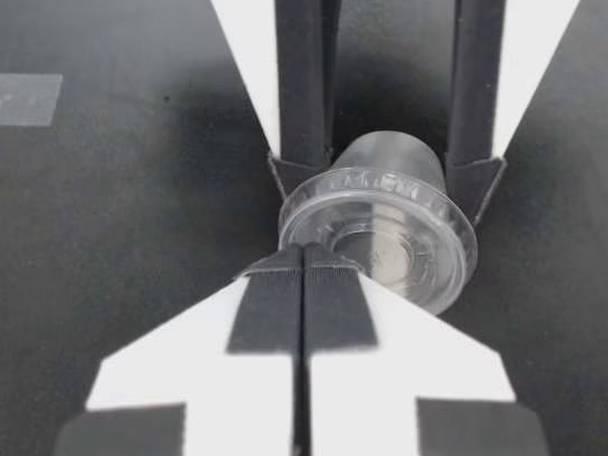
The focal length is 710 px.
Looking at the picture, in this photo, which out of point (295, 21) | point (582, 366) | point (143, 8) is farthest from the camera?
point (143, 8)

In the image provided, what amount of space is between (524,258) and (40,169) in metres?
0.136

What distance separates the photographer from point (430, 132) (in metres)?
0.203

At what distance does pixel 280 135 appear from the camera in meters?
0.148

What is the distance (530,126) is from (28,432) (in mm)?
157

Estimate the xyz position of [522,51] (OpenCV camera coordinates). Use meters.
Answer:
(0.039, -0.032, 0.127)

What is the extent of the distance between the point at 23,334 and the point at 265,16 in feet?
0.347

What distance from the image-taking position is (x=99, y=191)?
0.651ft

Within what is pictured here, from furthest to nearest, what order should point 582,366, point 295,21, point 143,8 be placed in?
point 143,8, point 582,366, point 295,21

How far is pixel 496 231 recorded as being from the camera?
0.625ft

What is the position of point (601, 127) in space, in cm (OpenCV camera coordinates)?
(8.6, -2.9, 20.3)

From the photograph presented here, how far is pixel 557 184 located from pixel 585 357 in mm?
49

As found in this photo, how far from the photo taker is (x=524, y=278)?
185mm

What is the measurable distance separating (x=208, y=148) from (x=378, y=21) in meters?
0.068

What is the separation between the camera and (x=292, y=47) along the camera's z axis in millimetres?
134

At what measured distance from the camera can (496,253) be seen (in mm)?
188

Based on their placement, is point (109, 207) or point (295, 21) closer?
point (295, 21)

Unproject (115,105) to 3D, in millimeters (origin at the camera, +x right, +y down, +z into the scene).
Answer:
(-56, -36, 210)

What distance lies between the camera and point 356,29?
0.722 feet

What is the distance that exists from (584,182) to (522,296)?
0.128 ft

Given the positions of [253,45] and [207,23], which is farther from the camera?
[207,23]

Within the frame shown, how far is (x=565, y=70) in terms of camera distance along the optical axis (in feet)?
0.695
